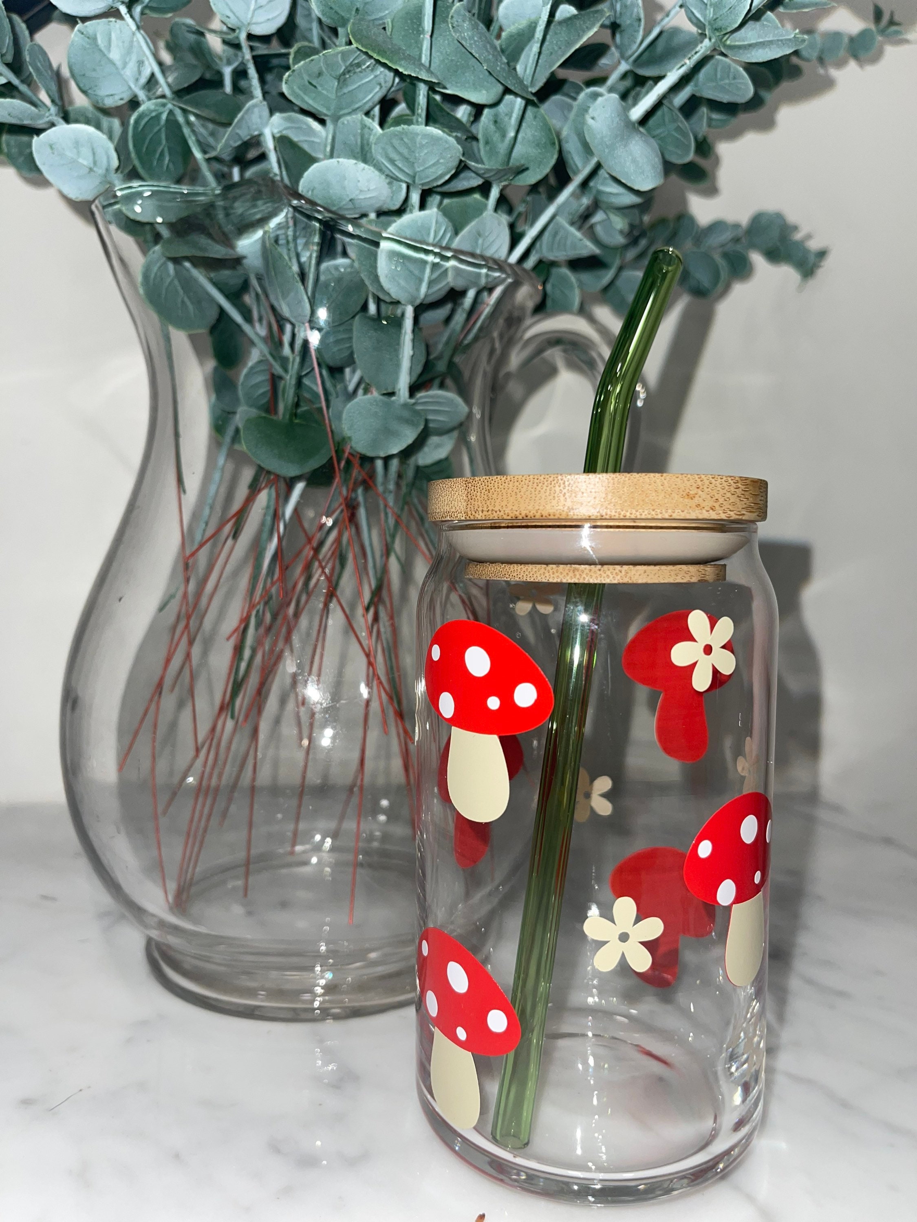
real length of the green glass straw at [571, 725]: 19.5 centimetres.
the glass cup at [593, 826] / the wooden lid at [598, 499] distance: 8.3 centimetres.
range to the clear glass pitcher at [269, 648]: 38.1 centimetres.
